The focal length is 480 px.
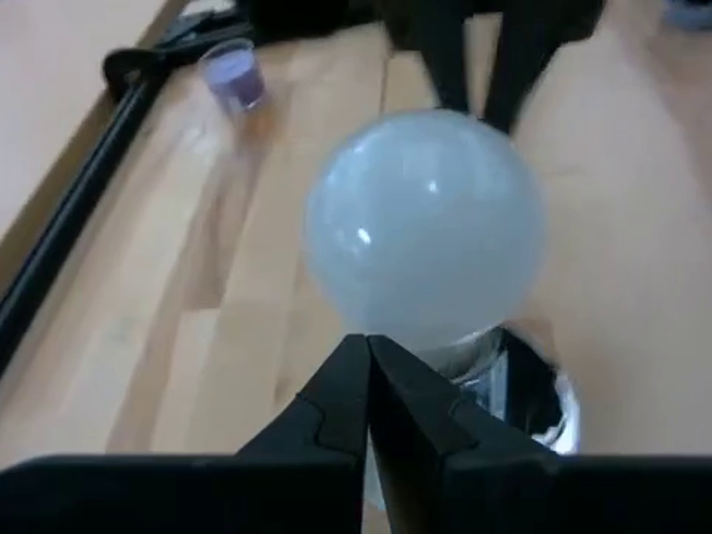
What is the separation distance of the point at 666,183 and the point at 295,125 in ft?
0.85

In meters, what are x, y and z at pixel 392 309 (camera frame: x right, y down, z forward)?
(0.009, 0.010, 0.120)

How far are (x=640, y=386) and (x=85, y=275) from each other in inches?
13.58

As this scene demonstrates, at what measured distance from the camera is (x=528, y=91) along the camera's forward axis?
153 millimetres

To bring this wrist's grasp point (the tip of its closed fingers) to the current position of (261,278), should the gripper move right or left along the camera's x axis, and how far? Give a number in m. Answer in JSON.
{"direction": "left", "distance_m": 0.061}

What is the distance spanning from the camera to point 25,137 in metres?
0.49

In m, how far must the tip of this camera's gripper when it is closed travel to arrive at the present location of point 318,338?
0.15

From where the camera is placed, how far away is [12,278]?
326mm

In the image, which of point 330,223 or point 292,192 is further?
point 292,192

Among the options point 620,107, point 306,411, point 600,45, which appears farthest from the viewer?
point 600,45

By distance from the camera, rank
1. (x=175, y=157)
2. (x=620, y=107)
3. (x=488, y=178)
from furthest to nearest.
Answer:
1. (x=175, y=157)
2. (x=620, y=107)
3. (x=488, y=178)

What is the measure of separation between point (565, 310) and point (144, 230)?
28.8 cm

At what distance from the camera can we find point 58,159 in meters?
0.44

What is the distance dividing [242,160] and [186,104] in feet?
0.44

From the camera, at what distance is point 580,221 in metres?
0.27

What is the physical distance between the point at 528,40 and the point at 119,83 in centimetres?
48.9

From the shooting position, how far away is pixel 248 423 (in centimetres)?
23.7

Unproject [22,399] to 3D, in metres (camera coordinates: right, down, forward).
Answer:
(-0.204, 0.081, 0.277)

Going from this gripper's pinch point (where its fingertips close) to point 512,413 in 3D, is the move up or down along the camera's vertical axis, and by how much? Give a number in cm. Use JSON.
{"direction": "down", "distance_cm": 3.9}

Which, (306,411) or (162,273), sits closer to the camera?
(306,411)

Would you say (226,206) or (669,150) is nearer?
(669,150)

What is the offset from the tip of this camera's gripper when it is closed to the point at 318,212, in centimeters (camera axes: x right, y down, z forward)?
(-1.2, -3.4, 1.5)

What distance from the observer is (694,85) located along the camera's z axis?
1.042ft

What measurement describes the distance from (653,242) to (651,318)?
46mm

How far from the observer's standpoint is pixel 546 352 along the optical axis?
229 mm

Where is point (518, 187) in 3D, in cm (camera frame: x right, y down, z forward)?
(3.9, -1.9, 11.9)

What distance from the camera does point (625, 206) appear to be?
10.65 inches
